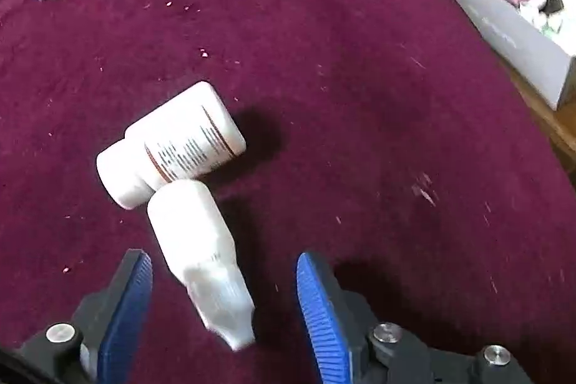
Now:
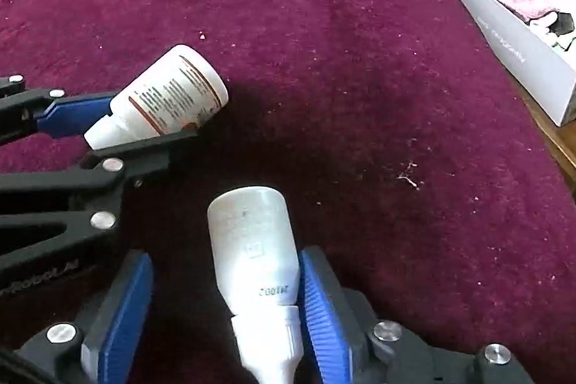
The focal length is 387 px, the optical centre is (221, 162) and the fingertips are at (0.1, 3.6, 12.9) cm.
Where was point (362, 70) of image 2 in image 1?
[366, 78]
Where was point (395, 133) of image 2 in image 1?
[401, 138]
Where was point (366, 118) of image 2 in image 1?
[372, 125]
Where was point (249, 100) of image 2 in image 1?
[257, 116]
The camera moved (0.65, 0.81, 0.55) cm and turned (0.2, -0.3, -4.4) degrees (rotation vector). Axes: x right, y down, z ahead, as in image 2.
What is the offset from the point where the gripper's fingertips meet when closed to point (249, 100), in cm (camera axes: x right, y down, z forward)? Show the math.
In image 1: (257, 116)
Lens distortion: small
With the camera's turn undone = (257, 116) rotated by (-0.2, 0.3, 4.4) degrees = (262, 120)
Shift in y = 120 − 100 = 20 px
Pixels from centre = 120 − 162 = -42 px
Depth = (focal length × move down − pixels from centre × move ahead) / shift = (387 × 0.81 − (-42) × 0.55) / 20 = (313.47 − (-23.1)) / 20 = 336.57 / 20 = 16.8 cm
Right of the camera = (x − centre x) × depth / focal length = (249 − 221) × 16.8 / 387 = 1.2 cm
Down from the camera = (y − centre y) × depth / focal length = (100 − 162) × 16.8 / 387 = -2.7 cm
From the fingertips = (right, down, depth) − fingertips = (1.2, -2.7, 16.8) − (0.1, 3.6, 12.9) = (1.1, -6.3, 3.9) cm
Between the fingers? no
